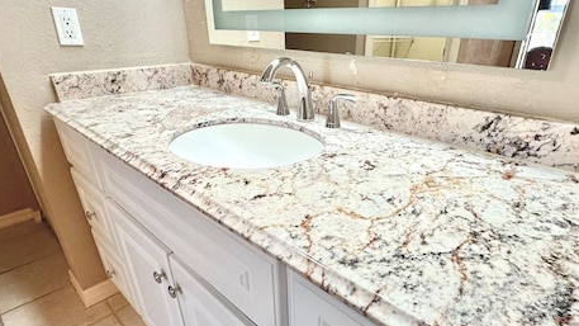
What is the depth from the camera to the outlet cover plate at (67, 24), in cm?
107.2
